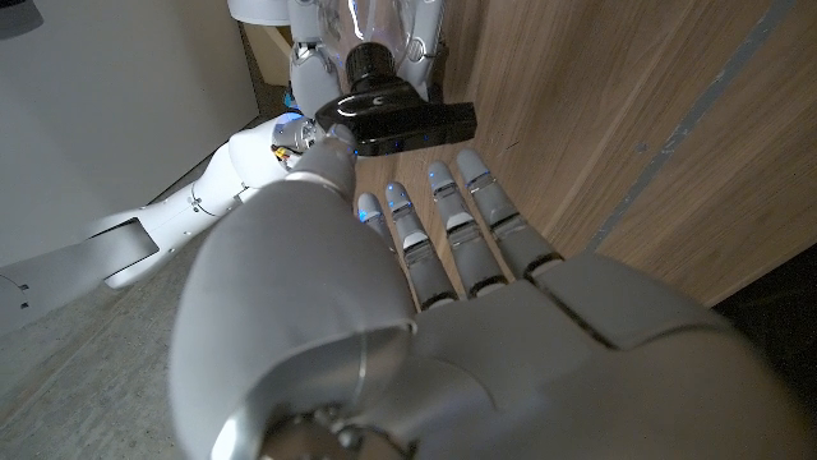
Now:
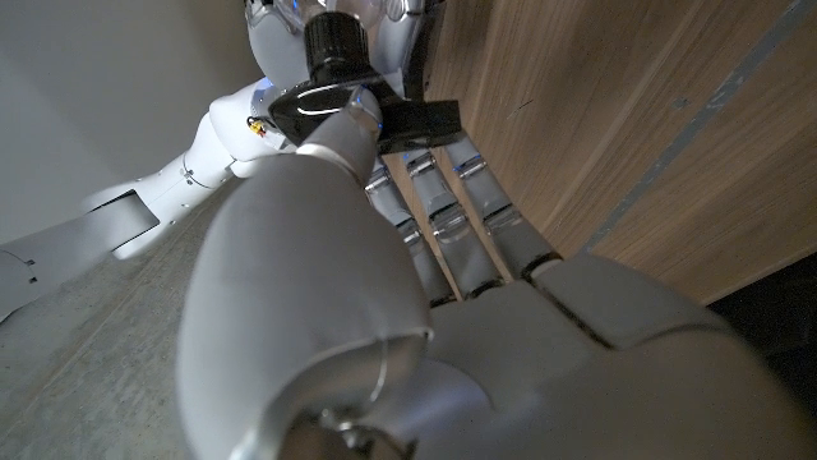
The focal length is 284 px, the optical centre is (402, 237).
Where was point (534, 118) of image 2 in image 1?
[521, 156]
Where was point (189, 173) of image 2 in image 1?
[197, 201]
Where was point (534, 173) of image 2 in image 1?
[521, 204]
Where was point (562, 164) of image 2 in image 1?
[546, 196]
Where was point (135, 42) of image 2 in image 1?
[135, 75]
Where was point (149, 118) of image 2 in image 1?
[142, 146]
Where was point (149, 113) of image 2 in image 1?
[142, 141]
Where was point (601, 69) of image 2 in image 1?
[577, 117]
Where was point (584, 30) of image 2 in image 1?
[562, 84]
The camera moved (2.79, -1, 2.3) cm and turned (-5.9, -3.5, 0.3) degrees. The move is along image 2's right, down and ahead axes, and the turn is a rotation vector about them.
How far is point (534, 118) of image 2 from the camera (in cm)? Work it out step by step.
In image 1: (521, 156)
Lens distortion: small, but non-square pixels can throw off triangulation
Depth: about 38.6 cm
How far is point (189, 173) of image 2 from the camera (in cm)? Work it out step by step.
In image 1: (197, 201)
Lens distortion: small
With the camera's turn undone = (197, 201) rotated by (5.9, 3.5, -0.3) degrees = (219, 174)
Shift in x = 219 - 189 = 30 px
Pixels from centre = 219 - 402 = -183 px
Depth = (focal length * move right - pixels from centre * move ahead) / shift = (284 * 2.79 - (-183) * 2.3) / 30 = (792.36 - (-420.9)) / 30 = 1213.26 / 30 = 40.4 cm
